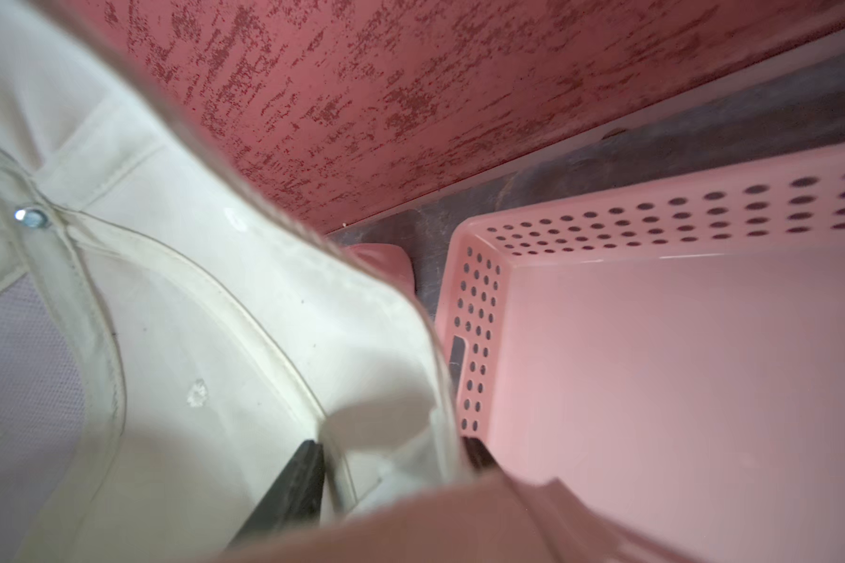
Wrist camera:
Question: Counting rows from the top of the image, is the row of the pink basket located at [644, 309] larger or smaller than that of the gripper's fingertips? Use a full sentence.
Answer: The row number is smaller for the pink basket located at [644, 309].

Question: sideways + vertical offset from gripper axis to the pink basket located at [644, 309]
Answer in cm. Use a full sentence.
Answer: To center the pink basket located at [644, 309] on the tool axis, the gripper moves 18.6 cm right and 3.5 cm down.

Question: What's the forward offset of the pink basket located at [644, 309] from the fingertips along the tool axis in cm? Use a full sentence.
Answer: The forward distance from the fingertips along the gripper's axis to the pink basket is 13.5 cm.

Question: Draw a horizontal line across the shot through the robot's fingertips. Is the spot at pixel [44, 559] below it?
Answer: Yes.

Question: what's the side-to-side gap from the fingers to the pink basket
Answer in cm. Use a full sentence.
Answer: The left/right displacement of the pink basket relative to the tool tip is 18.6 cm right.

